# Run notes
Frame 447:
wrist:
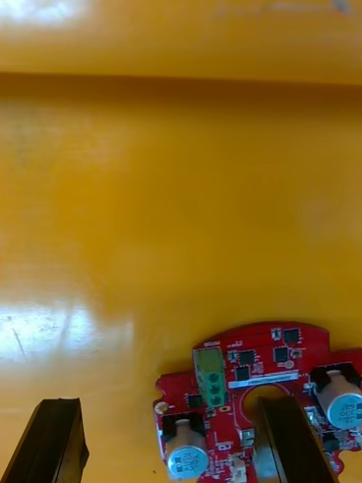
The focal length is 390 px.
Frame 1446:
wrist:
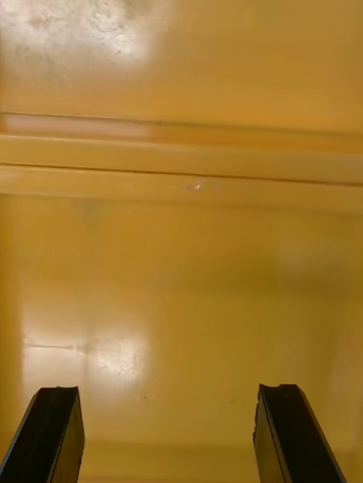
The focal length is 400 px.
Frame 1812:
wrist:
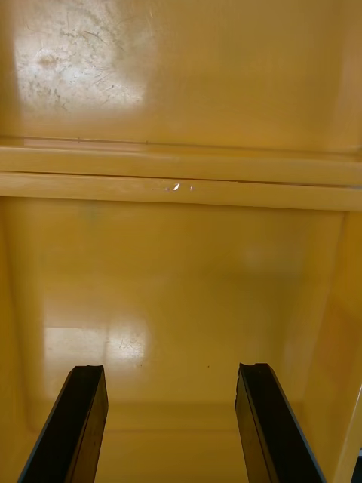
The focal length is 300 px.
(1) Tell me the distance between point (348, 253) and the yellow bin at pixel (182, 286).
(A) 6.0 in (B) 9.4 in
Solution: (A) 6.0 in
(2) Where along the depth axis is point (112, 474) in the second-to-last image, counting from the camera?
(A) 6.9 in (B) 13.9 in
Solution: (B) 13.9 in
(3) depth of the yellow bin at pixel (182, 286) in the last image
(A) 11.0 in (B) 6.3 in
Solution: (A) 11.0 in
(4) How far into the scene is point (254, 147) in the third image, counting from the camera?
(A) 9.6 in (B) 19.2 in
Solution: (A) 9.6 in
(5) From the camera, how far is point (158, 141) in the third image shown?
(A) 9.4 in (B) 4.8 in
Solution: (A) 9.4 in
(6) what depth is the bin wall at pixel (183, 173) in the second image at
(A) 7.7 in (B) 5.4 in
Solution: (A) 7.7 in
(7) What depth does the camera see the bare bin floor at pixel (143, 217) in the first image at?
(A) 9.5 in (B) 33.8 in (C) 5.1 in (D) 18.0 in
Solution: (C) 5.1 in
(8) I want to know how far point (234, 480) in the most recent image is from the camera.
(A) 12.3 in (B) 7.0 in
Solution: (A) 12.3 in
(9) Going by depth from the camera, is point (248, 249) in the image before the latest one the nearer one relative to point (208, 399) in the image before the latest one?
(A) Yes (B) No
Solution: (A) Yes
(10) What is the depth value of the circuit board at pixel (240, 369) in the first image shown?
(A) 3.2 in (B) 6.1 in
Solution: (B) 6.1 in
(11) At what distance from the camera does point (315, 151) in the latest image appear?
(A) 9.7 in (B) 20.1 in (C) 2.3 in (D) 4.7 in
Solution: (A) 9.7 in
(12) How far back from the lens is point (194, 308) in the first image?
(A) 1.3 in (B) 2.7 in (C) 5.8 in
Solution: (C) 5.8 in
